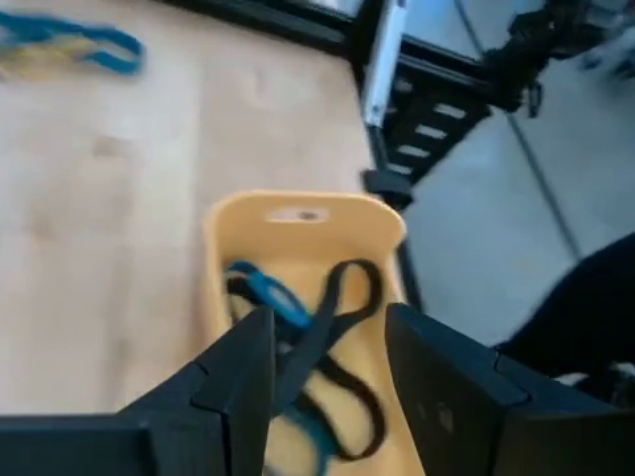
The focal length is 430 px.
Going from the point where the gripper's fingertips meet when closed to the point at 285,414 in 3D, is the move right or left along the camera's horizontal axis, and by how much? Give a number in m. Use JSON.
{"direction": "left", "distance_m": 0.024}

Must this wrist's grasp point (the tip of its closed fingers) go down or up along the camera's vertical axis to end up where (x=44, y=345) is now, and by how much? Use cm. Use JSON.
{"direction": "down", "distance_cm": 4.4}

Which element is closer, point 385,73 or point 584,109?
point 385,73

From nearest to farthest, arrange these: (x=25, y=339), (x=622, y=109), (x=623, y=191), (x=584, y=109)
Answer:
(x=25, y=339)
(x=623, y=191)
(x=584, y=109)
(x=622, y=109)

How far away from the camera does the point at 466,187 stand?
6.506ft

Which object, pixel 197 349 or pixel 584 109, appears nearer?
pixel 197 349

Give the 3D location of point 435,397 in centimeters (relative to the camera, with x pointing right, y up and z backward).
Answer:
(2.1, -2.9, -7.9)

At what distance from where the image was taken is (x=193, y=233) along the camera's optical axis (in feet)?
1.056

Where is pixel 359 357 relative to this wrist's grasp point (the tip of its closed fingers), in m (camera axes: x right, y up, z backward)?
(0.028, -0.069, -0.213)

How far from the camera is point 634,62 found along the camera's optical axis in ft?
11.196

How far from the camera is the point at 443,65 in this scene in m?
0.611

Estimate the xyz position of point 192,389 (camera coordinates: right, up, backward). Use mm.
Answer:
(-19, -23, -63)

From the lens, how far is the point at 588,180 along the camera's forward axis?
2.507m

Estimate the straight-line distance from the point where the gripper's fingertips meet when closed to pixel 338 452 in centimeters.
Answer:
20.3

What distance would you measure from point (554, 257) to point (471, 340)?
2.163 metres

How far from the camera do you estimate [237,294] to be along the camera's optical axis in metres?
0.302

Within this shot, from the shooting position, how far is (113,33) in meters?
0.383

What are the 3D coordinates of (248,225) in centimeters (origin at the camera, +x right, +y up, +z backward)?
(-4.6, 0.8, -28.0)

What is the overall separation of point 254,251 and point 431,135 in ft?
1.460

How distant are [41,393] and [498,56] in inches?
26.21

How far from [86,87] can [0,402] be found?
10.08 inches

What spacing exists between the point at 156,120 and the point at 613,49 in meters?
4.181

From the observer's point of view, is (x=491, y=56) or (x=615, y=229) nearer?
(x=491, y=56)

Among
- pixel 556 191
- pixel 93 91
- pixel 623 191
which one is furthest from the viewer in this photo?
pixel 623 191

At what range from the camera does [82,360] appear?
0.804 ft

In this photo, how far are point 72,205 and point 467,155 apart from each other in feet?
6.806

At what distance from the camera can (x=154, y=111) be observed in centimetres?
36.8
